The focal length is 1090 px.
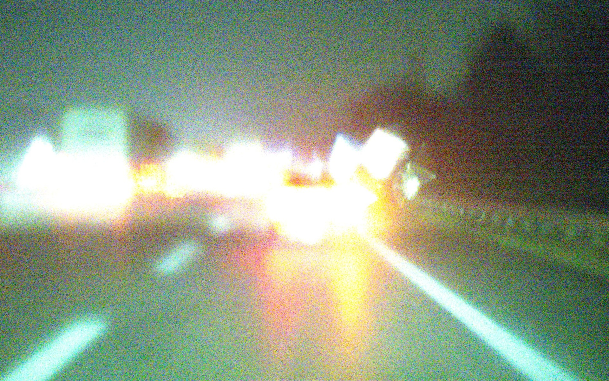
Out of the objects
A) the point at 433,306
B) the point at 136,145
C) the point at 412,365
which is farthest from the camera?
the point at 136,145

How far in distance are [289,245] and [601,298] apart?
7.56 metres

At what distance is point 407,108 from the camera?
65962mm

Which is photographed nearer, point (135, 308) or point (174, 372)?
point (174, 372)

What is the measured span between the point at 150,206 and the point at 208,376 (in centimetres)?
3521

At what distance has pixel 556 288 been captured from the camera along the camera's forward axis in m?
14.6

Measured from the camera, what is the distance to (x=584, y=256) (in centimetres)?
1860

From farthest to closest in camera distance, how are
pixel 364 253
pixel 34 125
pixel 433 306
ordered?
pixel 34 125, pixel 364 253, pixel 433 306

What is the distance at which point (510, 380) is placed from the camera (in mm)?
7995

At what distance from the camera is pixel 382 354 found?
367 inches

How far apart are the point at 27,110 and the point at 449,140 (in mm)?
25275

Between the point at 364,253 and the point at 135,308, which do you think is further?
the point at 364,253

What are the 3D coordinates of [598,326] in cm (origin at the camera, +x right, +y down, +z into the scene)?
(296, 139, 1086)

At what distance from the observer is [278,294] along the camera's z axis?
1355 cm

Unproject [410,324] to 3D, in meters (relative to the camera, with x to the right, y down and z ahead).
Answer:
(1.09, 1.38, 10.98)

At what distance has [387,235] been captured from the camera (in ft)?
65.6

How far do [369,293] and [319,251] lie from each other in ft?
20.9

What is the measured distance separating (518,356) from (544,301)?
4160mm

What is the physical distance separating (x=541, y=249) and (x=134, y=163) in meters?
24.8

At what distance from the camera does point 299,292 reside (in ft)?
44.6

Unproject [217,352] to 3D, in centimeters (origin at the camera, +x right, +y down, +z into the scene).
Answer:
(-72, 139, 918)

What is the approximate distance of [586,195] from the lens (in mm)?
31481

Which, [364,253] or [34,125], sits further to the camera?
[34,125]
